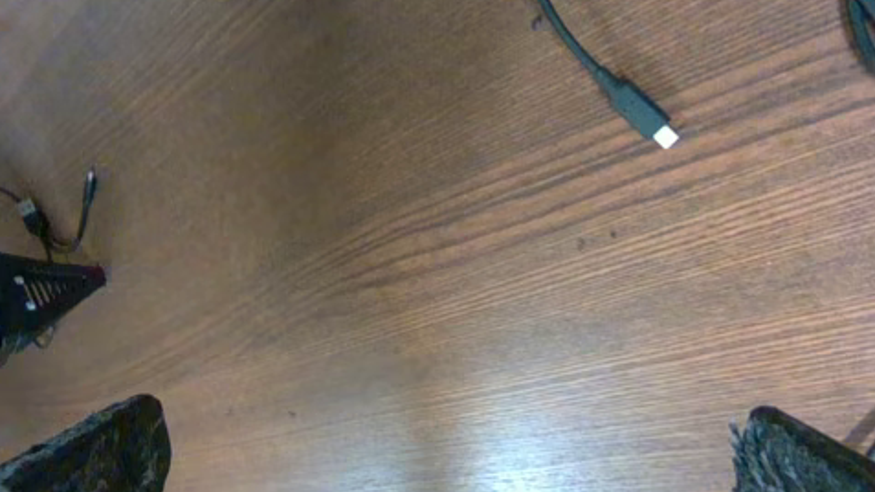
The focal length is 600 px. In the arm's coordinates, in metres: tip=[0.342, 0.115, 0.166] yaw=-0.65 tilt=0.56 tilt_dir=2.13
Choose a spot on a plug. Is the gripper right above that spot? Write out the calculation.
Plug: pixel (633, 103)
Spot straight below the gripper: (680, 215)
Error right in the picture ≈ -0.020 m
Error up in the picture ≈ 0.043 m
Picture right, in the arm's axes = (cos(yaw), sin(yaw)) = (cos(-0.65), sin(-0.65)) = (0.796, -0.605)
Picture up, in the arm's axes = (-sin(yaw), cos(yaw)) = (0.605, 0.796)
Move = error right × picture right + error up × picture up = -0.020 × (0.796, -0.605) + 0.043 × (0.605, 0.796) = (0.010, 0.046) m
Target = tip + move = (0.342, 0.115) + (0.010, 0.046) = (0.352, 0.161) m
Distance to move = √(0.010² + 0.046²) = 0.047 m
Lined up (within 0.02 m)? 0.047 ≥ 0.02, so no
